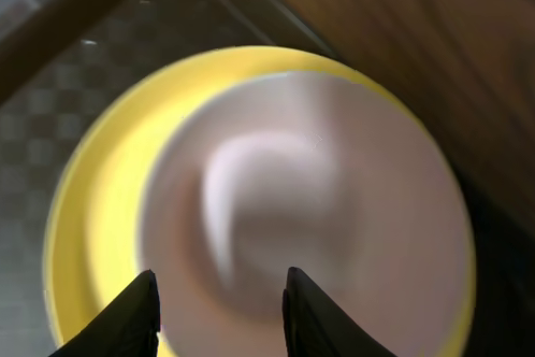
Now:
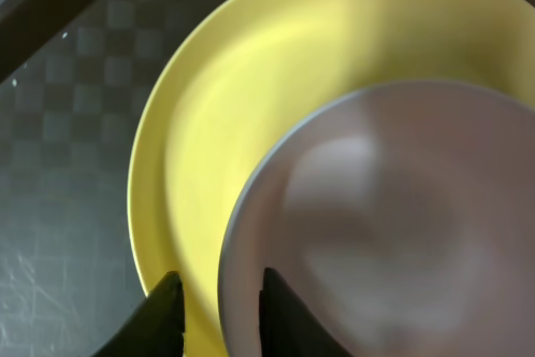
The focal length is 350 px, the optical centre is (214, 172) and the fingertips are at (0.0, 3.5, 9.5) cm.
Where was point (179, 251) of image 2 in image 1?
[98, 302]
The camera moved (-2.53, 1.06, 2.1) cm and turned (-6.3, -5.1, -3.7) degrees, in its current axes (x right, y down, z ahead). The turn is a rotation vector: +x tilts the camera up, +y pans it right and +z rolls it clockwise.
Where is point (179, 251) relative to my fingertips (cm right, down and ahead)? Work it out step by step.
Same point in image 1: (98, 302)
Lens distortion: small
Corrected for the turn = (98, 302) rotated by (6.3, 5.1, 3.7) degrees = (128, 251)
Disparity in x = 128 - 179 = -51 px
Pixels from centre = 128 - 214 = -86 px
Depth = (focal length * move right - pixels from centre * move ahead) / disparity = (350 * (-2.53) - (-86) * 2.1) / (-51) = (-885.5 - (-180.6)) / (-51) = -704.9 / (-51) = 13.8 cm
Right of the camera = (x - centre x) * depth / focal length = (179 - 214) * 13.8 / 350 = -1.4 cm
Down from the camera = (y - centre y) * depth / focal length = (251 - 172) * 13.8 / 350 = 3.1 cm
From the fingertips = (right, down, depth) - fingertips = (-1.4, 3.1, 13.8) - (0.0, 3.5, 9.5) = (-1.4, -0.4, 4.3) cm
Between the fingers? no
